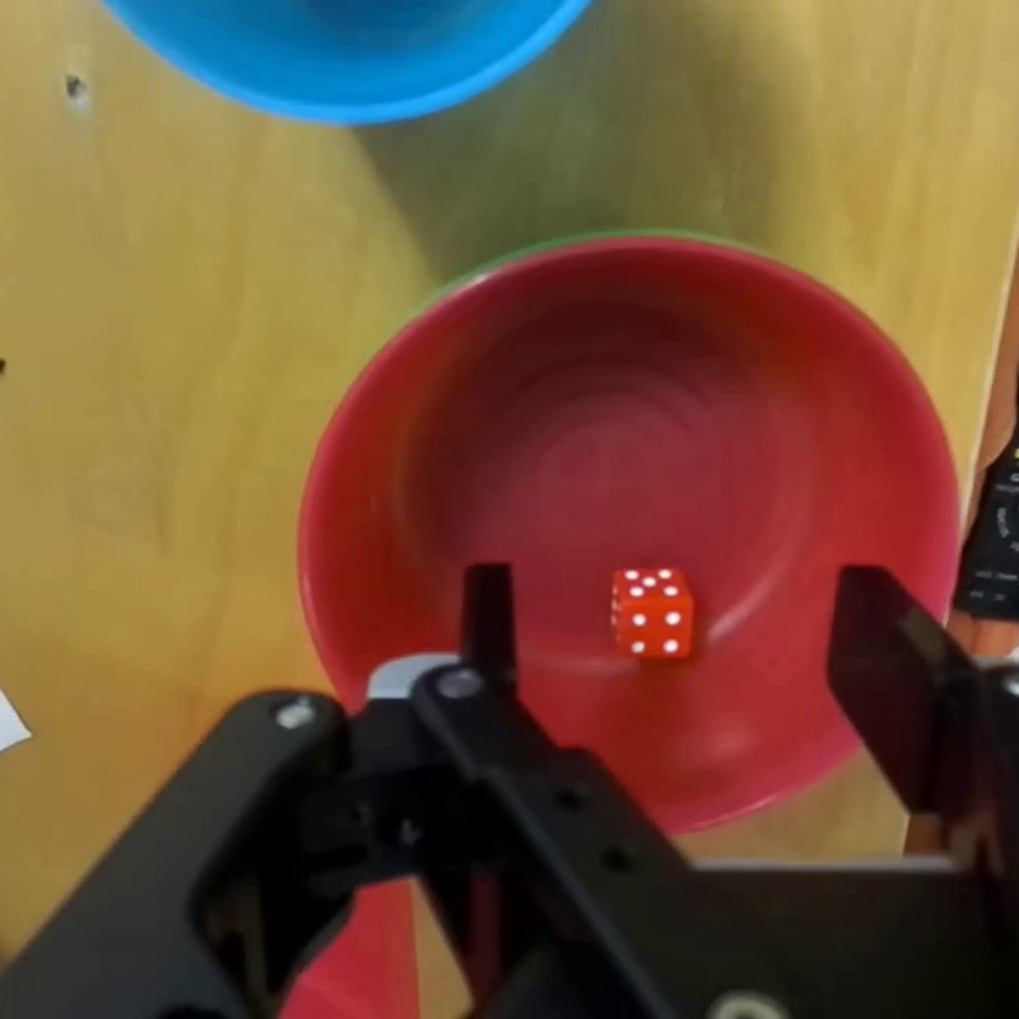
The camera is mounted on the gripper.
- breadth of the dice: 1.7 centimeters.
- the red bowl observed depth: 22.3 centimeters.
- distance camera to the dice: 22.5 centimeters.
